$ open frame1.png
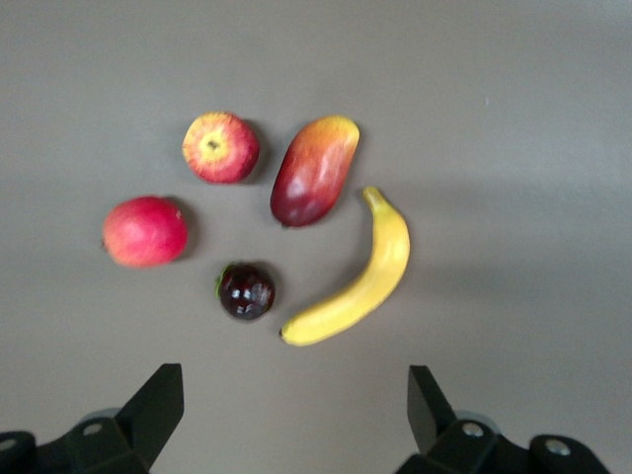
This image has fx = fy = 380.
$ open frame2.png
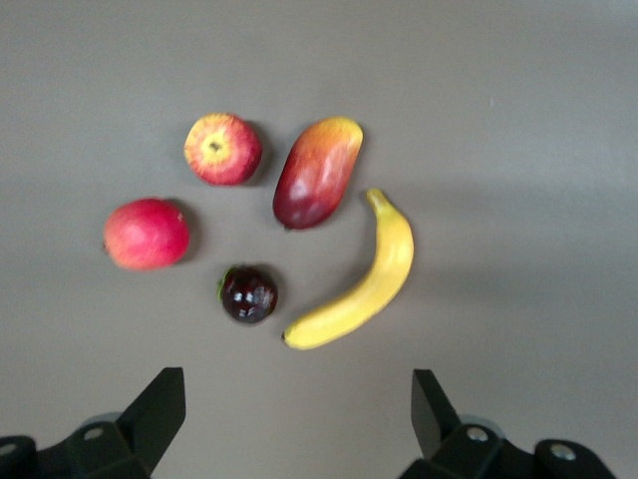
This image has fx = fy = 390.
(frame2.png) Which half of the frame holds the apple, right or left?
Left.

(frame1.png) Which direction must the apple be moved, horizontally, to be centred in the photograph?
Right.

